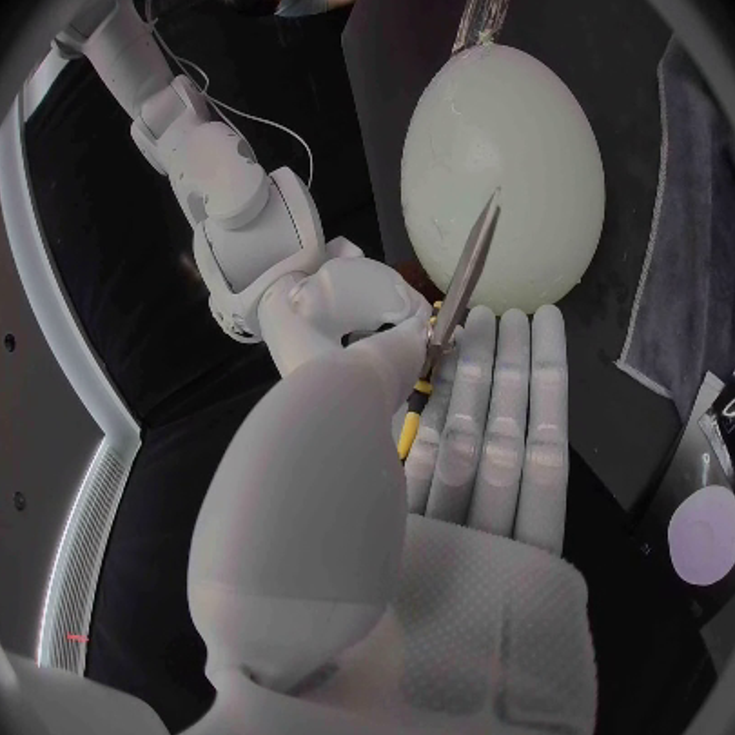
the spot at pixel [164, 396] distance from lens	1138 mm
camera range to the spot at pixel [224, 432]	964 mm
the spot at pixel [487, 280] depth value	143 mm
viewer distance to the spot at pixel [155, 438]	1086 mm
